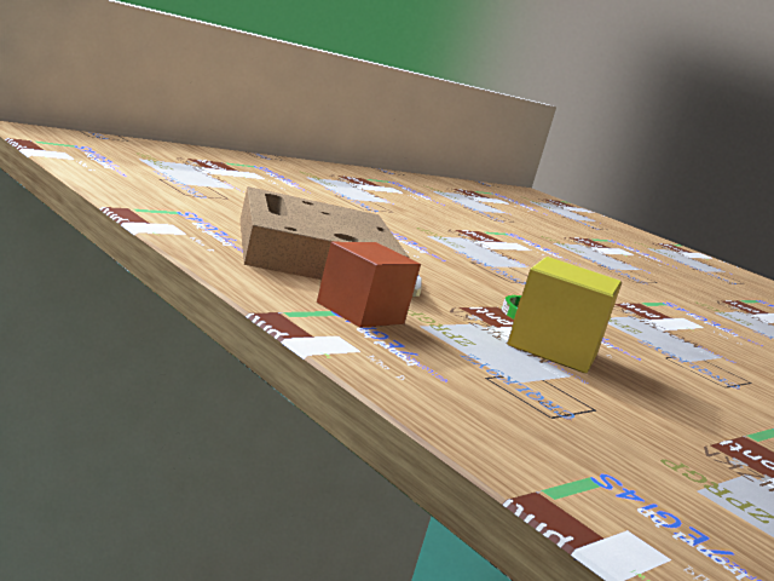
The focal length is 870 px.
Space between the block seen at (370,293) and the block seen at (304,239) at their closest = 0.03 m
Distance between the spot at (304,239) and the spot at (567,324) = 0.18 m
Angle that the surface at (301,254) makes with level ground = 90 deg
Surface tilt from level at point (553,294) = 90 deg
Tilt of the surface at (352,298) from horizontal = 90 deg
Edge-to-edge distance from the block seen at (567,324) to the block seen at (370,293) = 0.07 m
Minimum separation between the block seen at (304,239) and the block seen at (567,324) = 0.09 m
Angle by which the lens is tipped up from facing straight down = 74 deg
